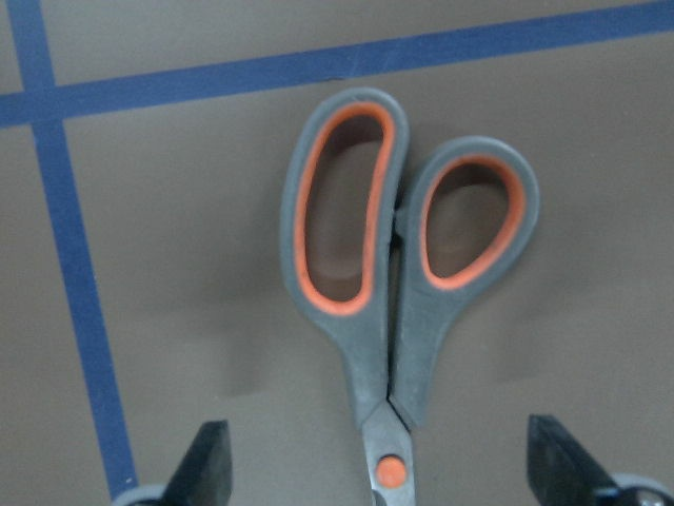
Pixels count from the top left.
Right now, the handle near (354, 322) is 4 cm from the gripper tips.
